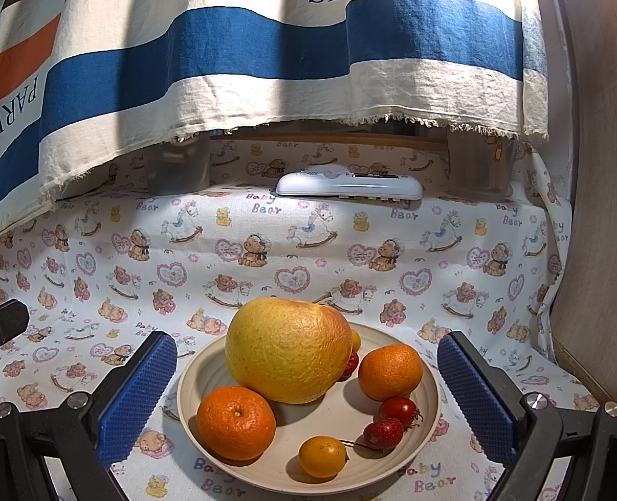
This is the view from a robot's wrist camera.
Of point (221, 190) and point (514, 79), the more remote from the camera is point (221, 190).
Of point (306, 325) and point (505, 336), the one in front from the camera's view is point (306, 325).
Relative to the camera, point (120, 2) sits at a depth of 19.2 centimetres.
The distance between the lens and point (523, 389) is 23.1 centimetres.
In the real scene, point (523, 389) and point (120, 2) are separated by 54.6 centimetres, point to point.
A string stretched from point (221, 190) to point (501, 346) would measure 38.5 centimetres.
